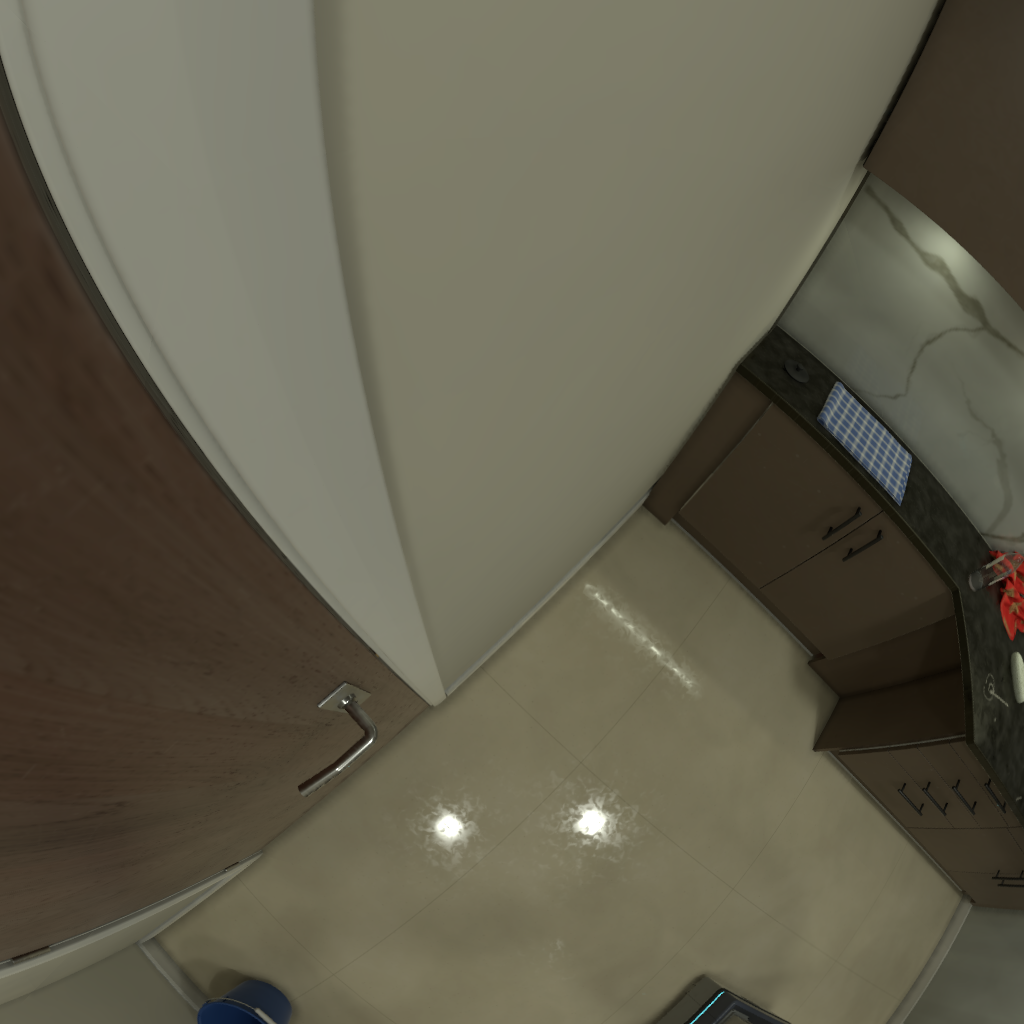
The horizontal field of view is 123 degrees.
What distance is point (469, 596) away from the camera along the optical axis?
2.002ft

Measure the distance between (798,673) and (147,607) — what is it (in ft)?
6.648

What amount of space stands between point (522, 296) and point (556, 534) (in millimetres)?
604

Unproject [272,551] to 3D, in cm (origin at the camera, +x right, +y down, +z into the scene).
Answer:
(-11.1, 1.8, 20.2)

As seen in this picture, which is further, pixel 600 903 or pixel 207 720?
pixel 600 903

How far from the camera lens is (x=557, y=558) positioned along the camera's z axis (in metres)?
1.051

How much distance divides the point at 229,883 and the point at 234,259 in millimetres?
1831

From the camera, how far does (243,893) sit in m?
1.038

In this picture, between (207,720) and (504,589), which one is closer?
(207,720)

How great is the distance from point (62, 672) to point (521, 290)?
26.0 centimetres

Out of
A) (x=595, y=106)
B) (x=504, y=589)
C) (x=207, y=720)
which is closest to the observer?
(x=595, y=106)

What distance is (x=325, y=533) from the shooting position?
0.200m

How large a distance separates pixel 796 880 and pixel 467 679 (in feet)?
5.029

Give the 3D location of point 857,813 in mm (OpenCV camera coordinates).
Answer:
(1433, 1251, 1330)

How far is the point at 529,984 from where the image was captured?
1.014 m

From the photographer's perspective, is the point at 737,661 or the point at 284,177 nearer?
the point at 284,177

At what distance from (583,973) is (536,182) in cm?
189.4

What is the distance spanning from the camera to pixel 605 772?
138.5 centimetres

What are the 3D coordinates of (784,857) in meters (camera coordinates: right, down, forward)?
(1.025, 1.299, 1.255)

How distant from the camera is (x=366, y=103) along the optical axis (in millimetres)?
83

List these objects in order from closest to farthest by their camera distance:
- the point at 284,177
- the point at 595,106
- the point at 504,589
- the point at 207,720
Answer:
1. the point at 284,177
2. the point at 595,106
3. the point at 207,720
4. the point at 504,589

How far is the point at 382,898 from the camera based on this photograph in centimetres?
111.8

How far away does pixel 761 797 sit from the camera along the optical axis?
1.366 m
